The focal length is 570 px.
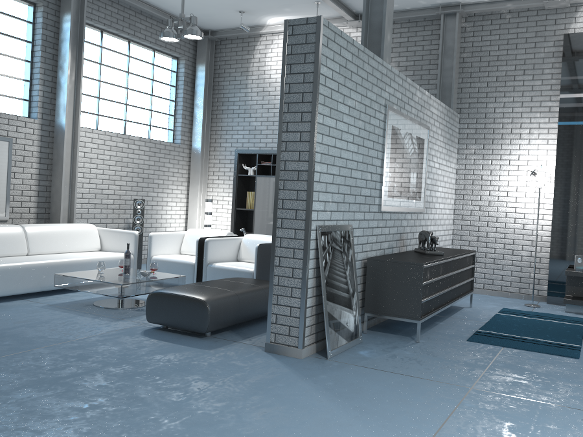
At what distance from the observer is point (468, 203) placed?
8017 mm

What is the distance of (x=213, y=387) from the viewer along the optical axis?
137 inches

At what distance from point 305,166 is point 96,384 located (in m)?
2.00

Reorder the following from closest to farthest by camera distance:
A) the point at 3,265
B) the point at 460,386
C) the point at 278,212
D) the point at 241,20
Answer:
1. the point at 460,386
2. the point at 278,212
3. the point at 3,265
4. the point at 241,20

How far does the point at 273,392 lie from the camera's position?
3.45 meters

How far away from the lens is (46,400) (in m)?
3.14

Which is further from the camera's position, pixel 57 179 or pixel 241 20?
pixel 241 20

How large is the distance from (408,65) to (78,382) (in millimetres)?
6652

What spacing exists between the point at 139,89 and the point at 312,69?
5750mm

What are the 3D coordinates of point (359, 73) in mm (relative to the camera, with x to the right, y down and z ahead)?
(571, -1224, 4814)

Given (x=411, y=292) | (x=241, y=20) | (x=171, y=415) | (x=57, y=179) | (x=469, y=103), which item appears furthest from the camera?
(x=241, y=20)

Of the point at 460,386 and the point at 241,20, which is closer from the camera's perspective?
the point at 460,386

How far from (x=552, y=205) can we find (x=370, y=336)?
3766mm

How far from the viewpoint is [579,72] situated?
283 inches

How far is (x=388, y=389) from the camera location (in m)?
3.61

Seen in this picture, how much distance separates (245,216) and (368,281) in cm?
465

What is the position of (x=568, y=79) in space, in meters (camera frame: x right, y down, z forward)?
(3.55, -1.79, 7.26)

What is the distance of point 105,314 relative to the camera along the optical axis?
17.5 ft

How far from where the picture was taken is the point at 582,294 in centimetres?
705

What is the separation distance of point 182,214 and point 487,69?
18.0 feet

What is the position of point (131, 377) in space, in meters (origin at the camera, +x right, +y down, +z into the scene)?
(-0.99, 0.98, 3.60)

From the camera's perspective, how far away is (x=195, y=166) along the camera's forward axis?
32.6 ft

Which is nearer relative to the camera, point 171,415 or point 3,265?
point 171,415
